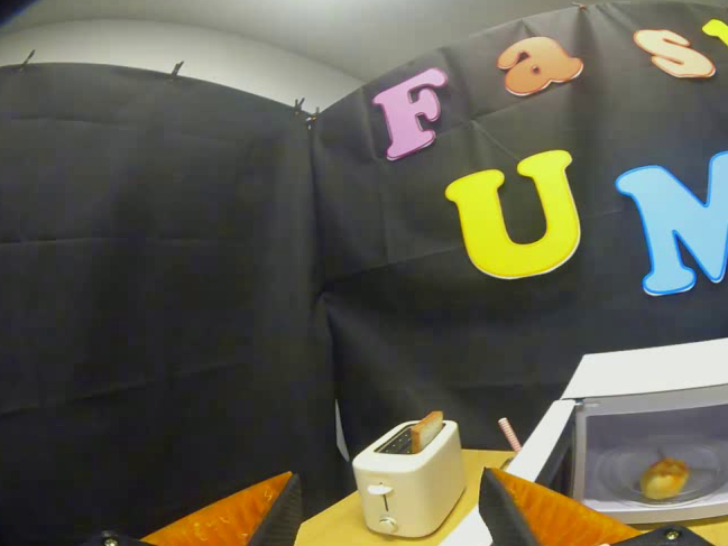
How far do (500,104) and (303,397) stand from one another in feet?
3.478

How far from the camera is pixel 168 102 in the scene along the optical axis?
2.827ft

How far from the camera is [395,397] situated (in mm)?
952

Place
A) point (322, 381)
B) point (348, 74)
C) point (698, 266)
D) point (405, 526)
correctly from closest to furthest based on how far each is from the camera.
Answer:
point (405, 526), point (698, 266), point (322, 381), point (348, 74)

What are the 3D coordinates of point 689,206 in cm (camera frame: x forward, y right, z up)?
(51.0, 63.7, 19.5)

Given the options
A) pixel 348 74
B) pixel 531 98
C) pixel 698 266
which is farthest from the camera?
pixel 348 74

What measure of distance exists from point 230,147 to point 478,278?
2.696ft

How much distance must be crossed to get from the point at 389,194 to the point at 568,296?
591mm

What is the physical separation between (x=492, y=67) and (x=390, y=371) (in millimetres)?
1053

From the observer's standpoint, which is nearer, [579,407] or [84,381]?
[579,407]

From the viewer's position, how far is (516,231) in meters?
0.793

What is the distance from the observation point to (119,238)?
70.4 centimetres

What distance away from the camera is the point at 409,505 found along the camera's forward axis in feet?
1.336

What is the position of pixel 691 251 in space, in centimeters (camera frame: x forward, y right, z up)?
(51.0, 63.4, 8.8)

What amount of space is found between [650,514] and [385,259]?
910mm

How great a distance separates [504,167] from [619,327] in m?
0.504

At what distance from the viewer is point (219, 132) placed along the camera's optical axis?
3.201 ft

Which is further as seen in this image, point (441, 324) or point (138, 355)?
point (441, 324)

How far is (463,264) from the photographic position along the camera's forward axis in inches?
34.25

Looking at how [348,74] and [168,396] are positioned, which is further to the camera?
[348,74]

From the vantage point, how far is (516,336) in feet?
2.499

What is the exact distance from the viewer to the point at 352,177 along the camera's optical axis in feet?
3.779

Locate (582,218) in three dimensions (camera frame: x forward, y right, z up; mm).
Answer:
(686, 461, 155)
